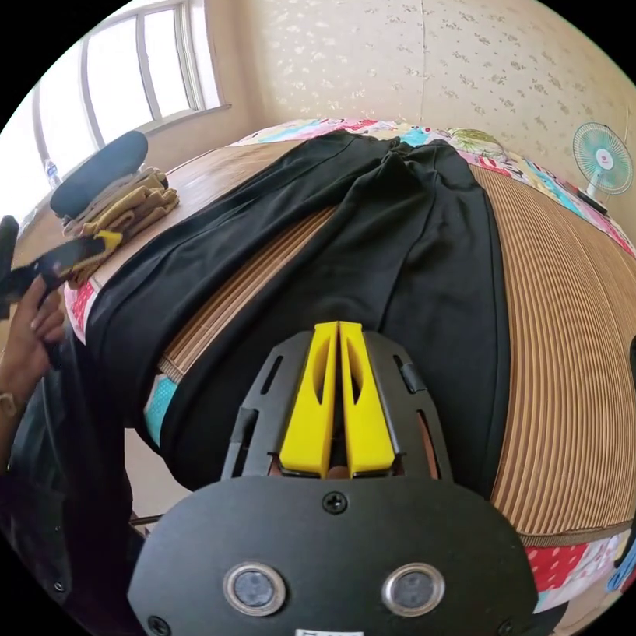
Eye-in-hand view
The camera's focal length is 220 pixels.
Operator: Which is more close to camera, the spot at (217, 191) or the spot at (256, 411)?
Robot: The spot at (256, 411)
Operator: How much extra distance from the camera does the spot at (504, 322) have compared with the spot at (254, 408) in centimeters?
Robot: 7.3 cm
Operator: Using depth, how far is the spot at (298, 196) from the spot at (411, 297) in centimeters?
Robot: 24.0 cm
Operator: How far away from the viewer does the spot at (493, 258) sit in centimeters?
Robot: 19.3 cm
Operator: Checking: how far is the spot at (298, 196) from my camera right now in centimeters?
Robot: 30.5 cm
